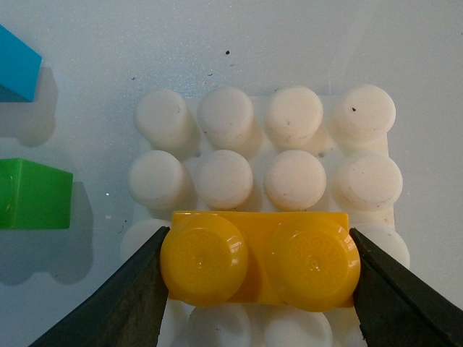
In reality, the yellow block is 1.1 inches wide.
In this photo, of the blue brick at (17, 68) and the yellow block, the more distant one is the blue brick.
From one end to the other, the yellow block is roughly 2.2 inches.
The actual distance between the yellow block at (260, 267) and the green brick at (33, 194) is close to 4.2 inches.
